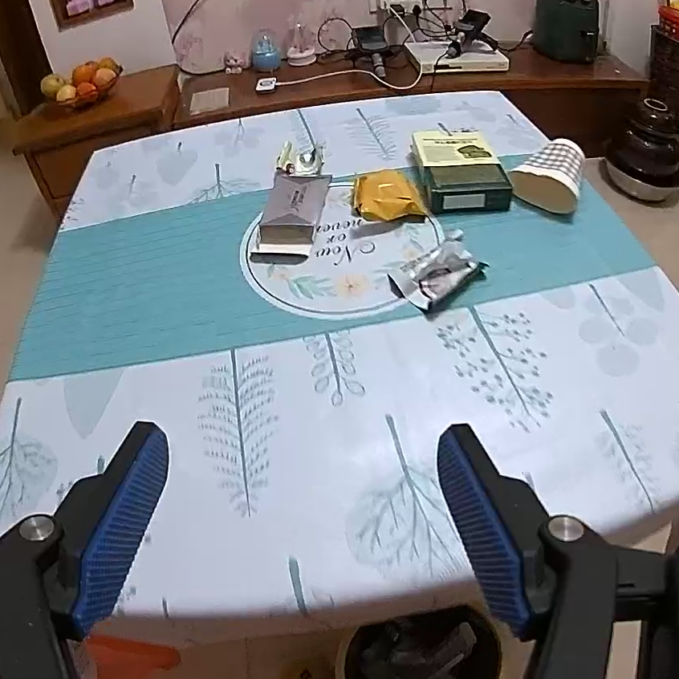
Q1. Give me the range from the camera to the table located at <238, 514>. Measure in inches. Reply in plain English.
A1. The table located at <238, 514> sits 13.0 in from the camera.

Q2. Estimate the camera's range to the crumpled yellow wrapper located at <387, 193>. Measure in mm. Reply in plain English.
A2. The crumpled yellow wrapper located at <387, 193> has a depth from the camera of 525 mm.

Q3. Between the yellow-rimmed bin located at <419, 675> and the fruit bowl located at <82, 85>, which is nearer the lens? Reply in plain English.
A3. Comparing the fruit bowl located at <82, 85> with the yellow-rimmed bin located at <419, 675>, the nearer to the camera is the yellow-rimmed bin.

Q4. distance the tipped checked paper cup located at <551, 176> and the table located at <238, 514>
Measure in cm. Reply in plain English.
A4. The actual distance between the tipped checked paper cup located at <551, 176> and the table located at <238, 514> is close to 45.7 cm.

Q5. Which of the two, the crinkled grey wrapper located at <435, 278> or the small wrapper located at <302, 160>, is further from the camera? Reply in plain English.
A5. Ranking the crinkled grey wrapper located at <435, 278> and the small wrapper located at <302, 160> by depth, the farther comes out as the small wrapper.

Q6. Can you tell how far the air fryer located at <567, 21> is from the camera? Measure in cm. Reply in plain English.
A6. From where the picture was taken, the air fryer located at <567, 21> is about 153.6 cm away.

